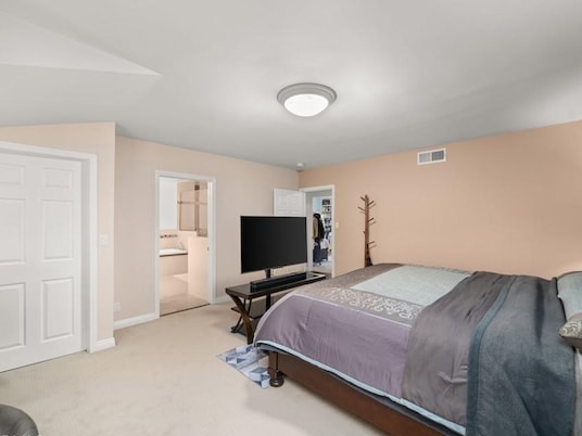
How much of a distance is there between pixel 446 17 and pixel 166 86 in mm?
1953

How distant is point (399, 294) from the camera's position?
224 cm

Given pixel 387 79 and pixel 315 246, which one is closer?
pixel 387 79

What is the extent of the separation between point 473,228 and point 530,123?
1339 millimetres

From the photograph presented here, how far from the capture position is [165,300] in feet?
15.1

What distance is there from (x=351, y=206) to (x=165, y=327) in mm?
3446

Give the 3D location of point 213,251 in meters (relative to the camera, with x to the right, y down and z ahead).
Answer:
(-1.24, 0.54, 4.43)

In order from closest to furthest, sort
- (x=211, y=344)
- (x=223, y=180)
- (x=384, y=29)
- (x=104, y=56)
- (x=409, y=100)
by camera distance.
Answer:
(x=384, y=29), (x=104, y=56), (x=409, y=100), (x=211, y=344), (x=223, y=180)

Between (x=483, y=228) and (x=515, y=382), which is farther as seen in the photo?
(x=483, y=228)

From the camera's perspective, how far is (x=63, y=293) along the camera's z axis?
280cm

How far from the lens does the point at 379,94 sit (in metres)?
2.32

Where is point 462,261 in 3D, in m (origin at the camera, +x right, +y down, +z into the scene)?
(2.32, 0.60, 3.66)

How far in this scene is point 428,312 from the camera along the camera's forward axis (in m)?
1.75

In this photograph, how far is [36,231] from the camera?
2.65 m

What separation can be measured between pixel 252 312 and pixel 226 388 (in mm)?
1238

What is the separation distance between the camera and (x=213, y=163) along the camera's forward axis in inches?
176

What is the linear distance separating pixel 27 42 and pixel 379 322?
106 inches

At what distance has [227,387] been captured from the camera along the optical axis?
2.25 metres

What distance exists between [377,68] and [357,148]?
219 centimetres

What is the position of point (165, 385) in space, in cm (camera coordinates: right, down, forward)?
(-104, 139, 228)

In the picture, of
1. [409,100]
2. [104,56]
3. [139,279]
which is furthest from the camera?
[139,279]

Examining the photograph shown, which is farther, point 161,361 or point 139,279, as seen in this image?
point 139,279

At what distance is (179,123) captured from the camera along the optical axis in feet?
9.99
